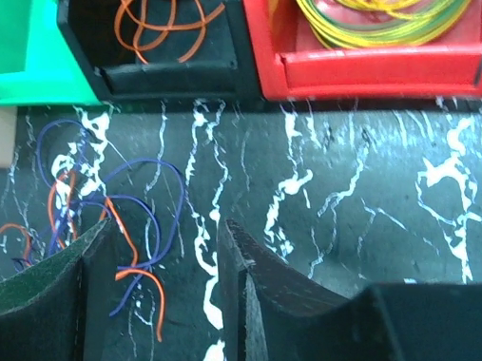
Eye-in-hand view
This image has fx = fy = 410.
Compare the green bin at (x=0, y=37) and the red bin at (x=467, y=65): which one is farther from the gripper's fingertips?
the green bin
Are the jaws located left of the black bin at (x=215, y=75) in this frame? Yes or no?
yes
